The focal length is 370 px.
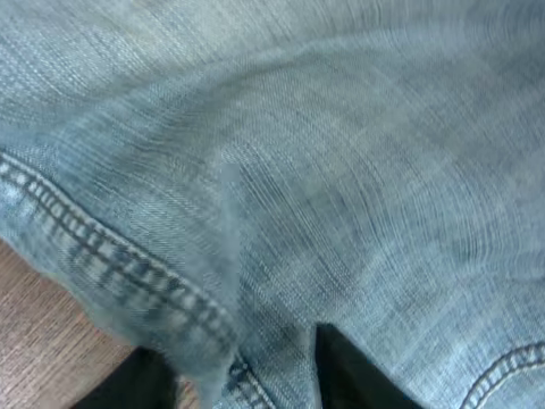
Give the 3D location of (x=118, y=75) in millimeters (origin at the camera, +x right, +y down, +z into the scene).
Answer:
(-58, -49, 136)

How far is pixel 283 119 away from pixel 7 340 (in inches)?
5.43

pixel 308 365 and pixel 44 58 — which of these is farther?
pixel 308 365

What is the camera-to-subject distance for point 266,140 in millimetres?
144

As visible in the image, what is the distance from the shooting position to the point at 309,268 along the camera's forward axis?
15.2 centimetres

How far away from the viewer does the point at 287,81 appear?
0.150 meters

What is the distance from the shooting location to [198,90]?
0.143m

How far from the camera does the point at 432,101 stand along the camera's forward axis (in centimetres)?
16.6

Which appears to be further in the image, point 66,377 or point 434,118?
point 434,118

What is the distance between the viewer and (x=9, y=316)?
13.7cm

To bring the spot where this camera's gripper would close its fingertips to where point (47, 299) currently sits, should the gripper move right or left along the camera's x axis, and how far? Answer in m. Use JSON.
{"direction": "left", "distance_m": 0.084}

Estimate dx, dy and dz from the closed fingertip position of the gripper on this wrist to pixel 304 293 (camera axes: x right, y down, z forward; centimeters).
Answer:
(1.8, 0.2, 5.7)

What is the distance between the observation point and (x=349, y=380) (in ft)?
0.216

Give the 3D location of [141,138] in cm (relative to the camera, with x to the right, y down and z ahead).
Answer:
(-4.9, -2.5, 13.4)

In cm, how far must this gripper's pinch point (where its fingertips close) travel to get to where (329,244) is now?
6.8

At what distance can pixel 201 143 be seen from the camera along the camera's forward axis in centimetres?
13.6

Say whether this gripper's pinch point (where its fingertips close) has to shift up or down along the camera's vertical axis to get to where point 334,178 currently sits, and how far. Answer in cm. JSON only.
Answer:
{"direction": "up", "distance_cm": 4.5}

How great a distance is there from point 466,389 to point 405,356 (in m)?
0.036

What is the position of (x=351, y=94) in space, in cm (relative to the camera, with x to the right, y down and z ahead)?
(3.3, -4.6, 15.5)

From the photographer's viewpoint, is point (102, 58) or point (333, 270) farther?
point (333, 270)

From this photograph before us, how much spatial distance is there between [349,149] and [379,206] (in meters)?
0.027

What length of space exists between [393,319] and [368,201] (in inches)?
2.13

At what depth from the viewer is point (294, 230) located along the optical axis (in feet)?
0.491

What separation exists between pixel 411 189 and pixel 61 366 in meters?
0.161

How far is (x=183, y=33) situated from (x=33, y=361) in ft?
0.463
